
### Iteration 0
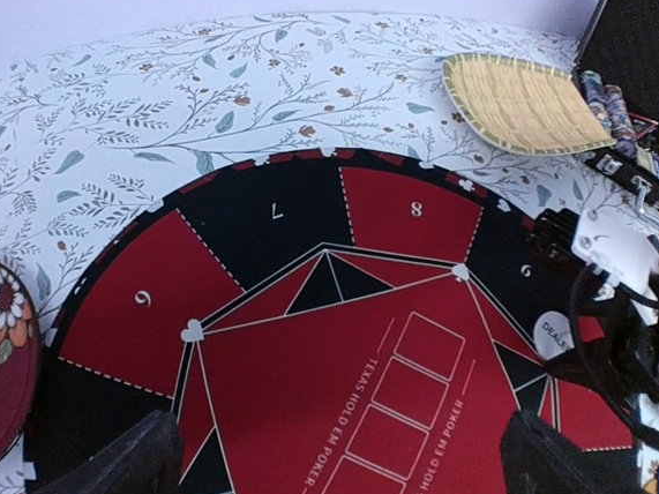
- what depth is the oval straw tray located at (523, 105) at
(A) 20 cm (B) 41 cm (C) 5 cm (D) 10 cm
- B
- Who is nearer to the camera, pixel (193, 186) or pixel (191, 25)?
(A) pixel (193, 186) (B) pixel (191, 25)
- A
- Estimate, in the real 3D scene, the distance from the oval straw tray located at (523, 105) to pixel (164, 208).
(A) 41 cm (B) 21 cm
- A
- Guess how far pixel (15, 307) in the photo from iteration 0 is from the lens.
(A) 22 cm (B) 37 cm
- A
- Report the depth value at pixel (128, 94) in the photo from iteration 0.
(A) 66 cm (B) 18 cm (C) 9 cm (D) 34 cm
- D

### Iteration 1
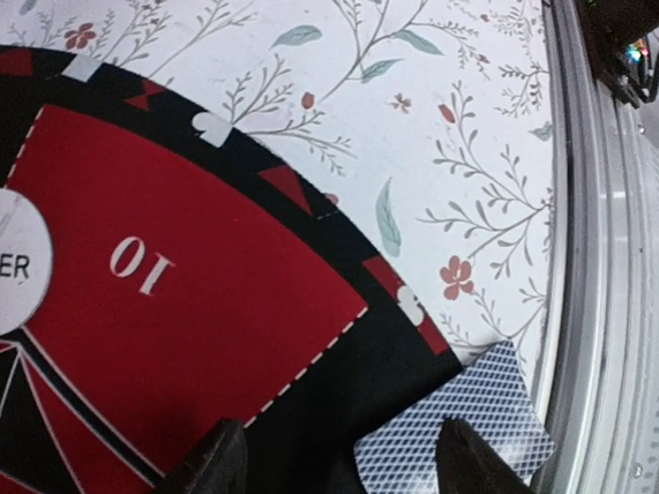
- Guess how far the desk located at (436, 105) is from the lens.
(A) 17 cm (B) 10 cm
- A

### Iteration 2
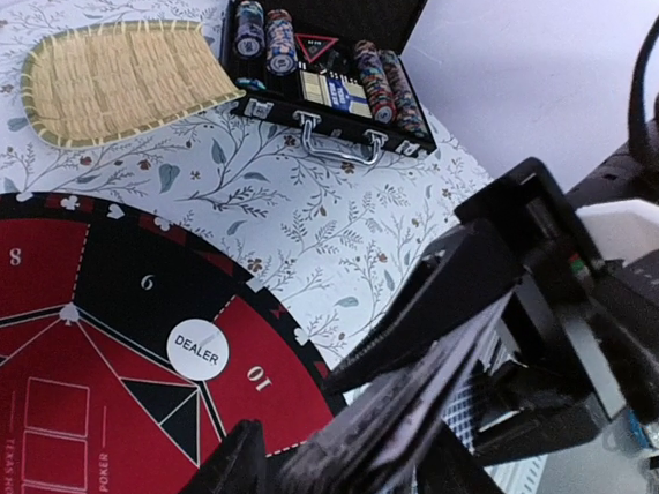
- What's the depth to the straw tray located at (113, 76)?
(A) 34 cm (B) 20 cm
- A

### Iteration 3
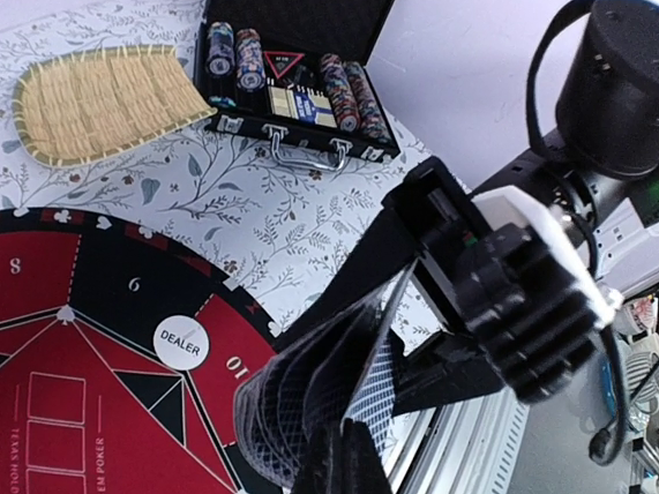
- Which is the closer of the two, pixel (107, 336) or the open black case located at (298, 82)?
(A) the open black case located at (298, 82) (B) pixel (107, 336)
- B
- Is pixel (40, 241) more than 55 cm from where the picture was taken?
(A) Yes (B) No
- B
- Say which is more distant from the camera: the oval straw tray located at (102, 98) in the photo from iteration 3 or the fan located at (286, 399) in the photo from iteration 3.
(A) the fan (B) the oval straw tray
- B
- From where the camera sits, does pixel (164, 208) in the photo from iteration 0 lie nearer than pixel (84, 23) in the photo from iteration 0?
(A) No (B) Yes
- B
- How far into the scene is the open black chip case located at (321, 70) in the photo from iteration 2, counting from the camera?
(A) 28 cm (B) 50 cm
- B
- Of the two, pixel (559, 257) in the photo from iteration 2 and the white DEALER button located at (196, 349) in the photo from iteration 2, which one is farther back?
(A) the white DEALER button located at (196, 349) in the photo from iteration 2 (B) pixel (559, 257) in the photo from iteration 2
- A
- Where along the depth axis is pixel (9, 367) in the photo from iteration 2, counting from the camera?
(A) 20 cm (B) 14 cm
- A
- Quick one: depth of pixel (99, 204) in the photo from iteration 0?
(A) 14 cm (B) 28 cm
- B
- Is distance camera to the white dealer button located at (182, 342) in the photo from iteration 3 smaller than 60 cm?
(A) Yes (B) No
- A
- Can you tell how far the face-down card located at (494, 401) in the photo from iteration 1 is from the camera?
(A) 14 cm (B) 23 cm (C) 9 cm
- A
